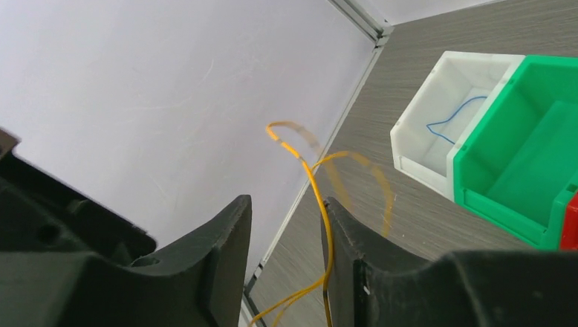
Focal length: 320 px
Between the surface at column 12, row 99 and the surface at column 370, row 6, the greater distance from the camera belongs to the surface at column 370, row 6.
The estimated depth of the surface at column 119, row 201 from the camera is 65.6cm.
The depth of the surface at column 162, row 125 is 66.0cm.
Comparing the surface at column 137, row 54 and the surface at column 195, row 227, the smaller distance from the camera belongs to the surface at column 137, row 54.
